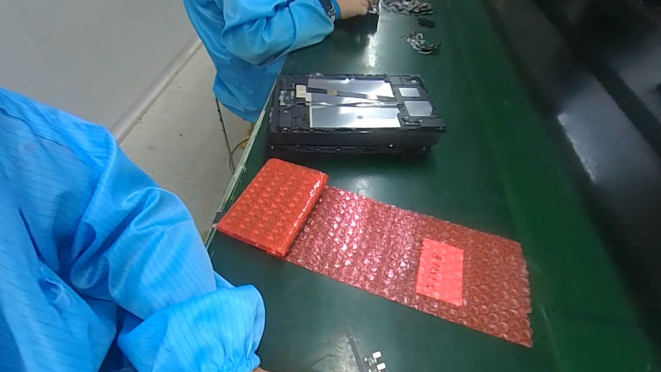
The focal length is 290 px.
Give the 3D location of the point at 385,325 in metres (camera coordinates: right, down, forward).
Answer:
(0.057, 0.144, 0.300)

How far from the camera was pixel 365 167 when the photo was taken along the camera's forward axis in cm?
43.5

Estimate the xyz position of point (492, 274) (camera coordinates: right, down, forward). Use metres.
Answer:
(0.187, 0.103, 0.335)

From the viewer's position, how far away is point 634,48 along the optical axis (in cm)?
96.1

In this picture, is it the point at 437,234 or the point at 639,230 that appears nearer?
the point at 437,234

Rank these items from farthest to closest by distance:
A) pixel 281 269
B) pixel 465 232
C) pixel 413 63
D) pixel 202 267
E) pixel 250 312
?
pixel 413 63 > pixel 465 232 > pixel 281 269 > pixel 202 267 > pixel 250 312

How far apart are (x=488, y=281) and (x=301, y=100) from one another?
0.34 metres

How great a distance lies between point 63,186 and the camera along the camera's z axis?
8.86 inches

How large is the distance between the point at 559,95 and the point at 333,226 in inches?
52.28

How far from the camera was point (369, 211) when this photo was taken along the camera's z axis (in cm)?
37.9

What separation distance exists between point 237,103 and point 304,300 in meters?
0.77

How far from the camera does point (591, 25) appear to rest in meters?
0.99

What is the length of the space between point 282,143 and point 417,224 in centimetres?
21.2

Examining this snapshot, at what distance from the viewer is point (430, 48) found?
0.63 m

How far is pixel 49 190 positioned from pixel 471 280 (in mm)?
401

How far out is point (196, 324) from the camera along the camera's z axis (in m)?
0.23

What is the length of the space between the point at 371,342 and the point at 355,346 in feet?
0.05

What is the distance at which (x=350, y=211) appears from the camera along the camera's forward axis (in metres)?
0.38

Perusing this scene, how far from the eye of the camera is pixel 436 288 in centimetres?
32.3

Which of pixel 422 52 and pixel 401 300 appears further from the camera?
pixel 422 52

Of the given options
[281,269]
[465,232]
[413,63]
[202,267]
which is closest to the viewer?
[202,267]

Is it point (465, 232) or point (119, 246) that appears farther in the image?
point (465, 232)

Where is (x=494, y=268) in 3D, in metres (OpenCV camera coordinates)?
(0.192, 0.096, 0.340)
